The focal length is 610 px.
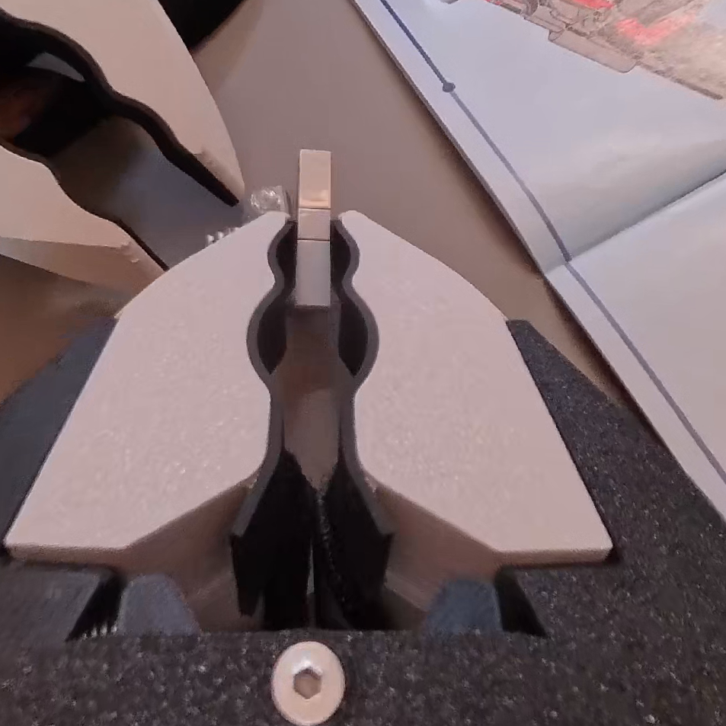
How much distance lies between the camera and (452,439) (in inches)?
3.16

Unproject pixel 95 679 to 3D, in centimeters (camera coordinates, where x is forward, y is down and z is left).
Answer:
(5.4, 2.5, 2.2)

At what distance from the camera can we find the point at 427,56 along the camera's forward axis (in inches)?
6.25

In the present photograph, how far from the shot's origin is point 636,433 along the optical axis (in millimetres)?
83

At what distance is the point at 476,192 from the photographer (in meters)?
0.15

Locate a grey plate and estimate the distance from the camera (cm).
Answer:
(313, 224), 13.9 cm

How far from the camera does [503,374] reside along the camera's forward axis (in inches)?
3.52

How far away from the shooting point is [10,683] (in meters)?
0.05

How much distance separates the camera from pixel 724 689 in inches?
2.45

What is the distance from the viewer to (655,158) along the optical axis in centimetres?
14.2
